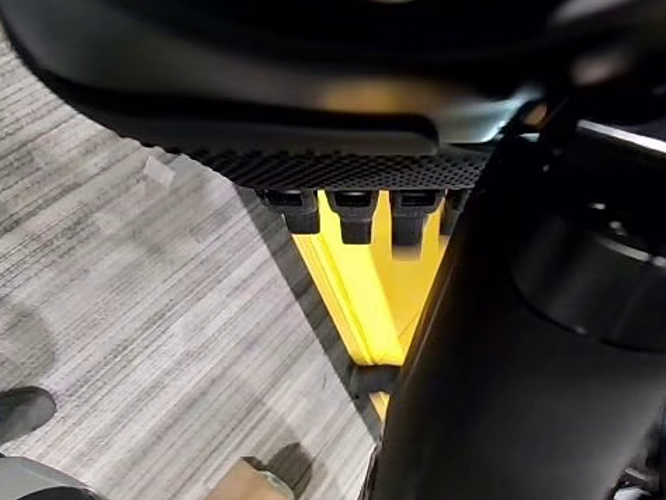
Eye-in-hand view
### Depth reading at the point at (429, 330)? Report lengths in inches. Format: JSON
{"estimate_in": 2.6}

### How far into the scene is the point at (662, 451), counting from the camera? Report lengths in inches. Format: JSON
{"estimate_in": 6.0}

### If you measured from the camera, would the point at (287, 162) or the point at (17, 136) be closer? Format: JSON
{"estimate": "point at (287, 162)"}

### Please report the distance between the lens and the point at (395, 97). Report lengths in inches. Format: JSON
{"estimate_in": 2.2}

### Estimate depth: the point at (325, 354). Report lengths in inches. Format: JSON
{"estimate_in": 38.0}

### What's the length of the vector from the point at (429, 330) to the point at (17, 136)? Report lengths in inches. Format: JSON
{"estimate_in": 24.6}

### How far away does the point at (559, 360) sit from the point where this was shot? Report lengths in inches. Format: JSON
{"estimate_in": 1.9}

